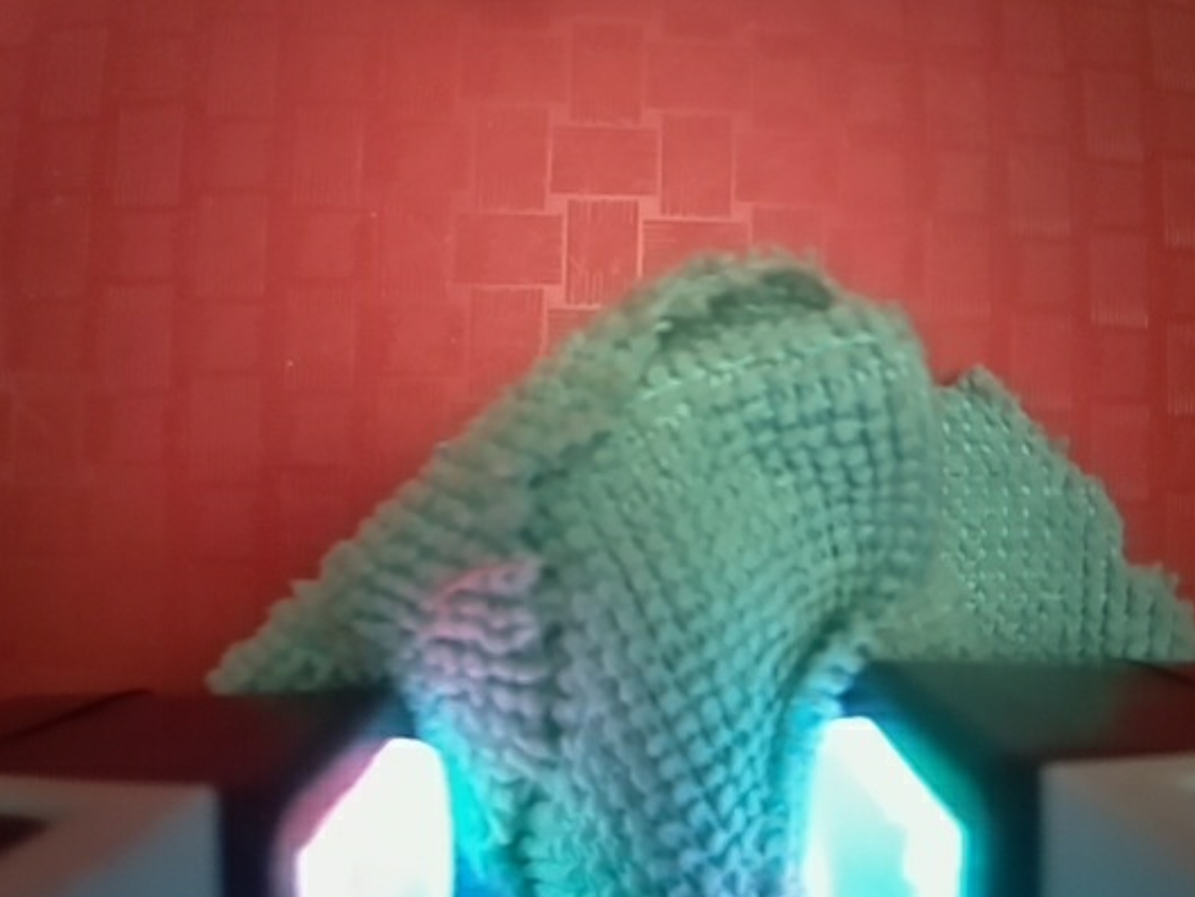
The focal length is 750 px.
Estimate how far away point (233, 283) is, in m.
0.067
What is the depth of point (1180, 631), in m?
0.071
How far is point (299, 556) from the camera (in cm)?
6.7
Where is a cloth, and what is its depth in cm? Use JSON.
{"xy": [640, 683], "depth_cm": 6.4}
